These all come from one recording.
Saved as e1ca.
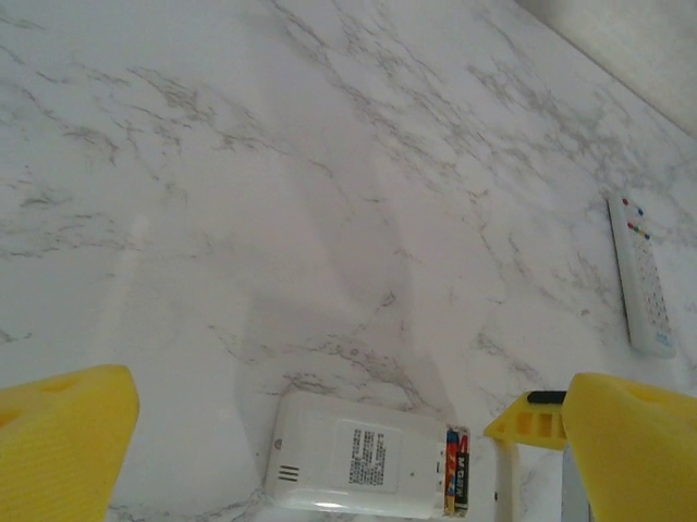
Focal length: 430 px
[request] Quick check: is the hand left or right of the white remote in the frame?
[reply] Left
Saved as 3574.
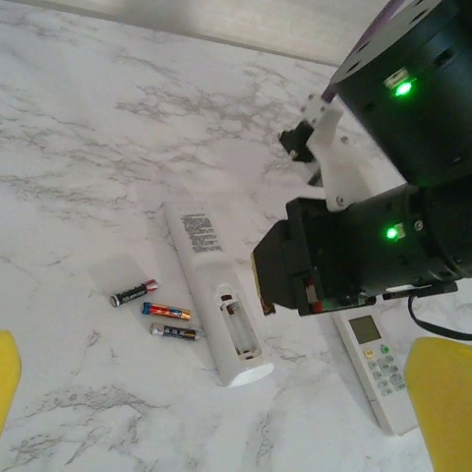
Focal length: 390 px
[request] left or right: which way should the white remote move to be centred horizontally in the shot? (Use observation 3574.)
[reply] Left
